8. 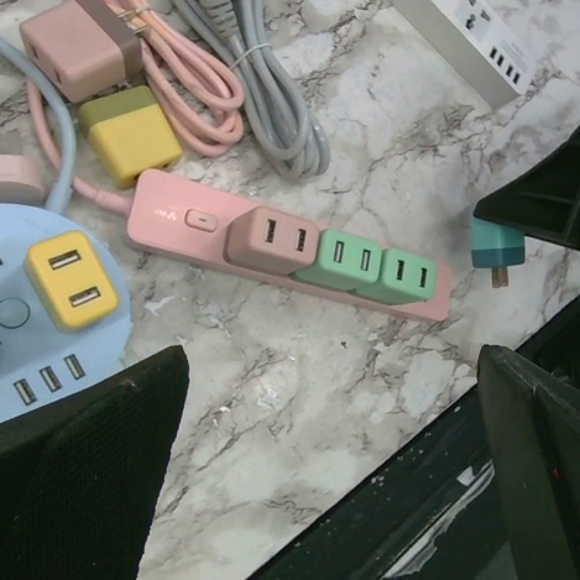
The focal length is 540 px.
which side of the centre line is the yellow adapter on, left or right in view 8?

left

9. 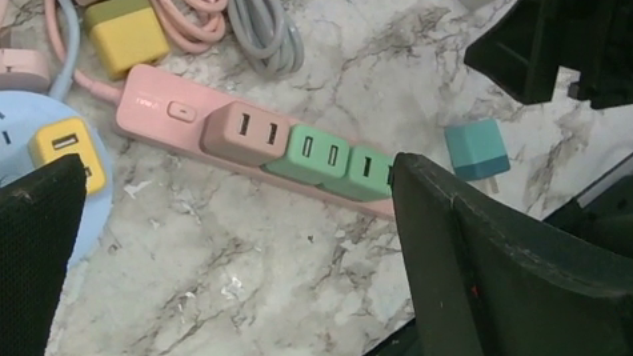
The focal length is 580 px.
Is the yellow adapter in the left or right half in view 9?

left

